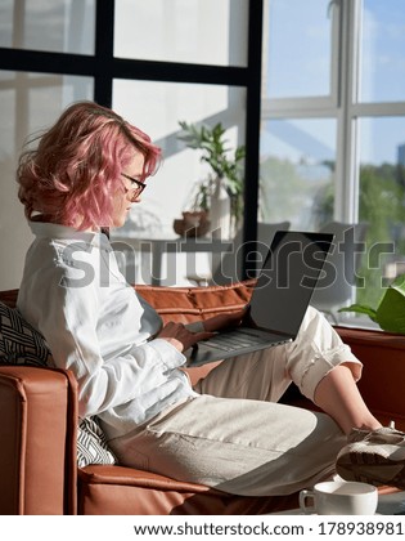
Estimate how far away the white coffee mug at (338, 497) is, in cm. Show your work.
Endpoints: (299, 497), (378, 497)
Actual span ≈ 12.2 cm
Span in the image = 378 - 299 = 79 px
Focal length ≈ 1070 px
Distance from the camera = focal length × actual span / span in the image = 1070 × 12.2 / 79 = 165.2 cm
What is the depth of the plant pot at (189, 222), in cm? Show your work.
Endpoints: (172, 224), (210, 224)
Actual span ≈ 18.2 cm
Span in the image = 210 - 172 = 38 px
Distance from the camera = focal length × actual span / span in the image = 1070 × 18.2 / 38 = 512.5 cm
